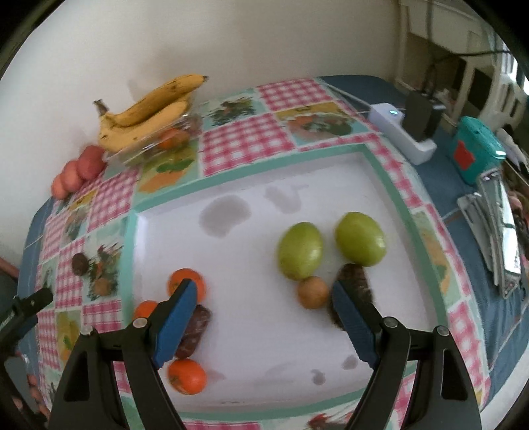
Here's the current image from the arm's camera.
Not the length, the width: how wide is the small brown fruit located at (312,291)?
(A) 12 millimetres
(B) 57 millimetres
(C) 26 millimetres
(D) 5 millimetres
C
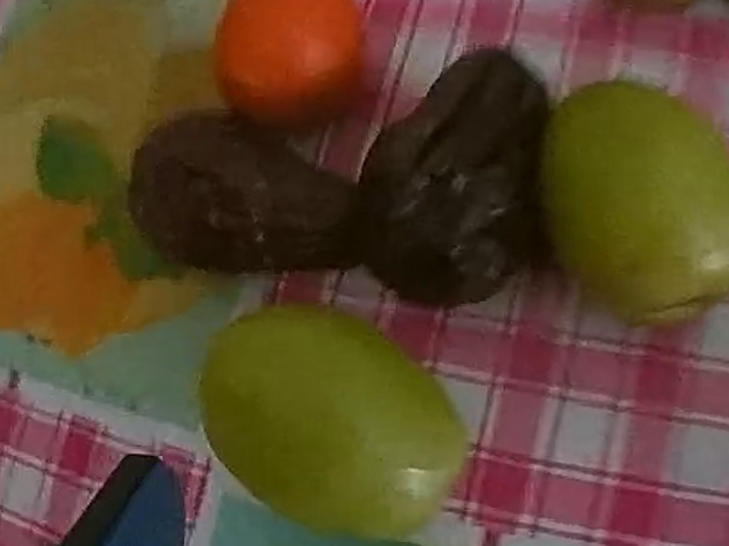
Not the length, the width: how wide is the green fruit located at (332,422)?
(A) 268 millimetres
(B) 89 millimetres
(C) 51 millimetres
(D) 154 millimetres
C
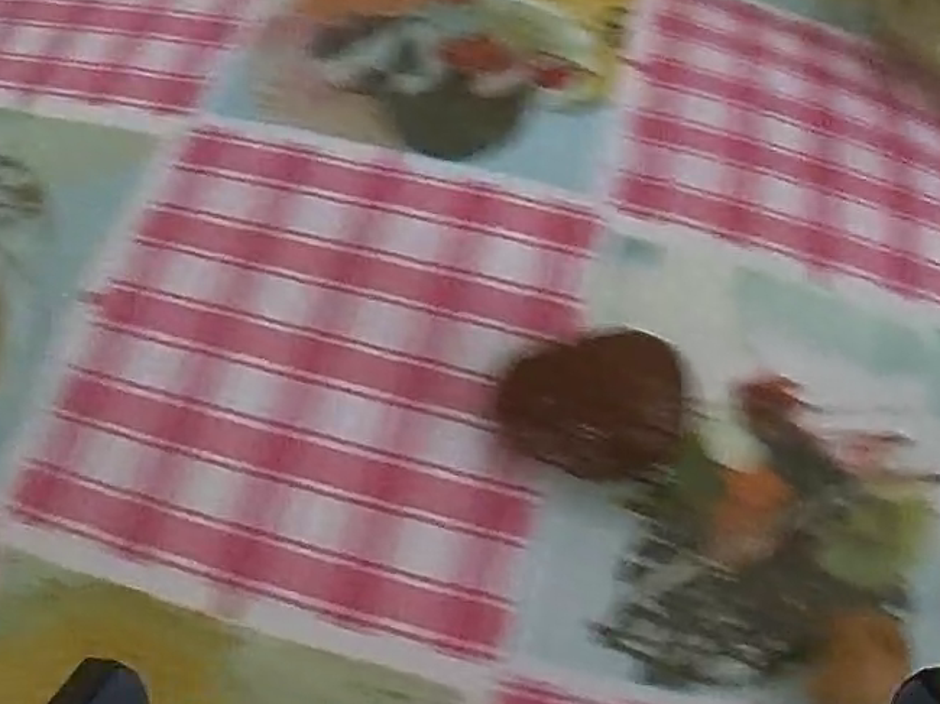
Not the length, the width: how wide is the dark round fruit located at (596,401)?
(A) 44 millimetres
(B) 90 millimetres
A
